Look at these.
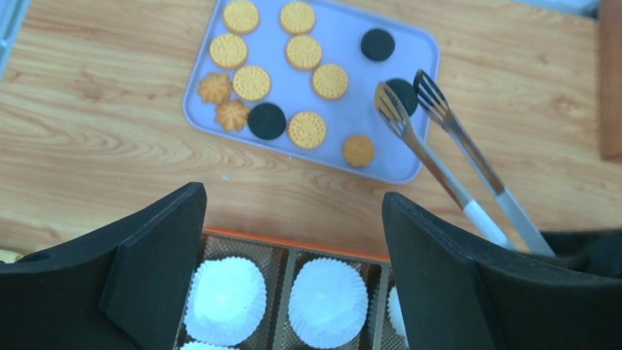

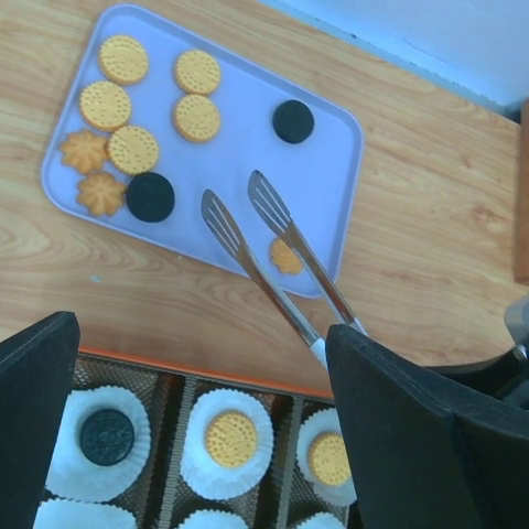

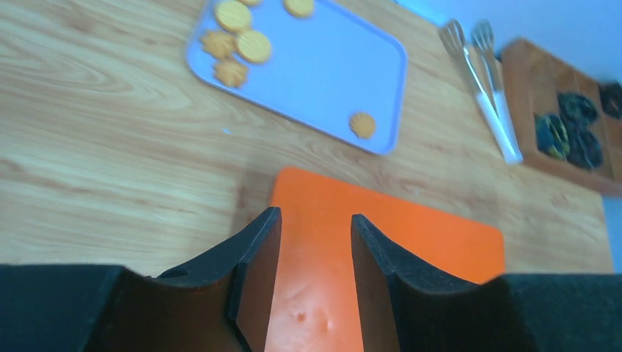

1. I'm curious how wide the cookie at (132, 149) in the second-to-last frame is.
About 4.5 cm.
